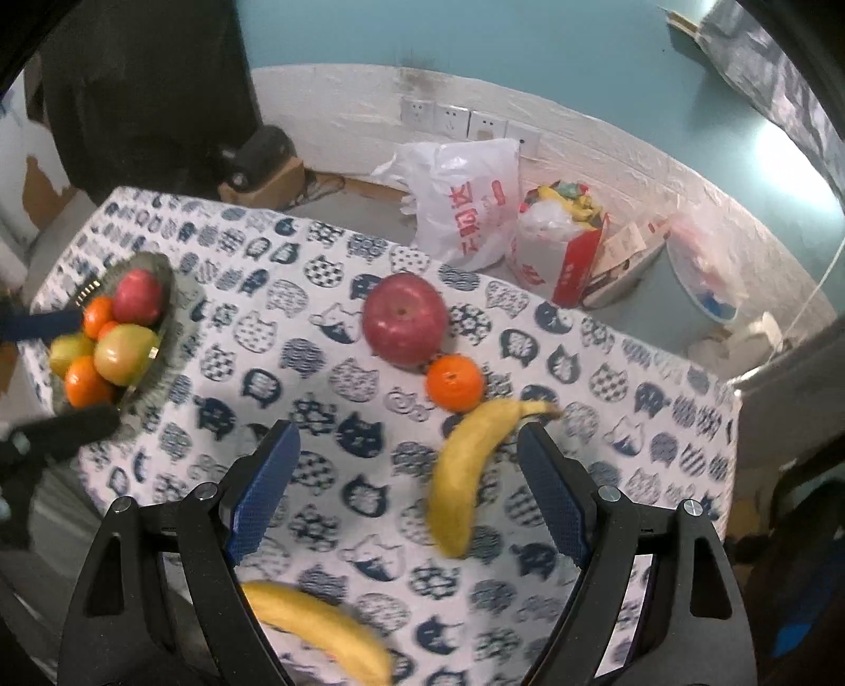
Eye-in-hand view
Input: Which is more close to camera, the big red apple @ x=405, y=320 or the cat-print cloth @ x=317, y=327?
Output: big red apple
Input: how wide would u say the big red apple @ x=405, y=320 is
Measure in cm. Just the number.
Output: 7.0
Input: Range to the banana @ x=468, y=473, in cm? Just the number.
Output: 22.8
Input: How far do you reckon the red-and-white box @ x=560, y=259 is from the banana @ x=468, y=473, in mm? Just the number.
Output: 485
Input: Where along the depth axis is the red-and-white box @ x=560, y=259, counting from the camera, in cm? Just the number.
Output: 56.0
